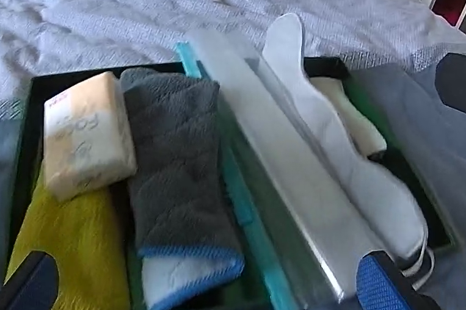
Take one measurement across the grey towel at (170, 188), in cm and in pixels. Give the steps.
True size ≈ 5.5 cm
Edge pixels: (129, 194), (220, 181)
Size in pixels = √((220 - 129)² + (194 - 181)²) = 92 px
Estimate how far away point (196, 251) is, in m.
0.190
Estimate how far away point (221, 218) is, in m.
0.211
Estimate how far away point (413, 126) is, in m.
0.337
